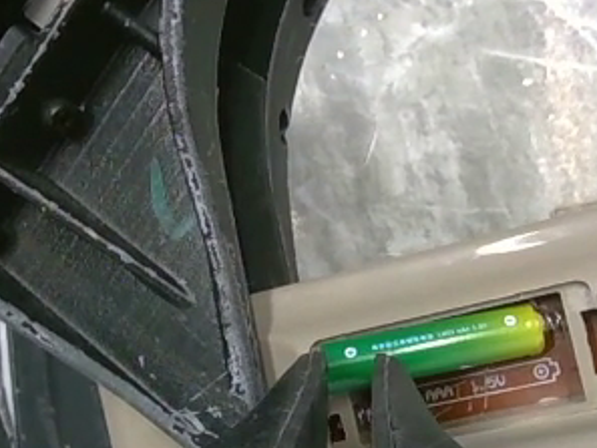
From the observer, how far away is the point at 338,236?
381mm

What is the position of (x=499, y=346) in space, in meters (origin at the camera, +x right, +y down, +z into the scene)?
(0.038, 0.023, 0.146)

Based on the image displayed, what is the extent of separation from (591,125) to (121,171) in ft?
0.849

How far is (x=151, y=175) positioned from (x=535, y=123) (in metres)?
0.246

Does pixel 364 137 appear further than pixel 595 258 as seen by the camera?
Yes

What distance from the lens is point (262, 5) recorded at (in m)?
0.197

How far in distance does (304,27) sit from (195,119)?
5.9cm

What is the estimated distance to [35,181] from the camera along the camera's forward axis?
0.168 m

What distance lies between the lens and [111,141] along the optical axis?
0.170 meters

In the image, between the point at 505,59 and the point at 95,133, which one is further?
the point at 505,59

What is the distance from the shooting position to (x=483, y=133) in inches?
14.55

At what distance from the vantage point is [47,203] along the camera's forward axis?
0.541 ft

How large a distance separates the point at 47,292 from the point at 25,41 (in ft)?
0.166

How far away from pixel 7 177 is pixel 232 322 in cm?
5.3

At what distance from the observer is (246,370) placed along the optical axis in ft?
0.512

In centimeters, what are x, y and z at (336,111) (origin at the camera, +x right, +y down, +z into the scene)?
(1.9, -5.4, 38.6)

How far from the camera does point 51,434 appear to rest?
1.327 feet

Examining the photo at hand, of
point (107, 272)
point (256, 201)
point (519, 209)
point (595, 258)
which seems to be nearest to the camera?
point (595, 258)

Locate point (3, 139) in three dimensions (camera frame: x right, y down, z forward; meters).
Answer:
(-0.058, -0.016, 0.164)

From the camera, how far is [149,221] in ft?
0.544

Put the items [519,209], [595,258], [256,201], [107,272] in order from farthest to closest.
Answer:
[519,209]
[256,201]
[107,272]
[595,258]

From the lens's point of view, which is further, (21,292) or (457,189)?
(457,189)
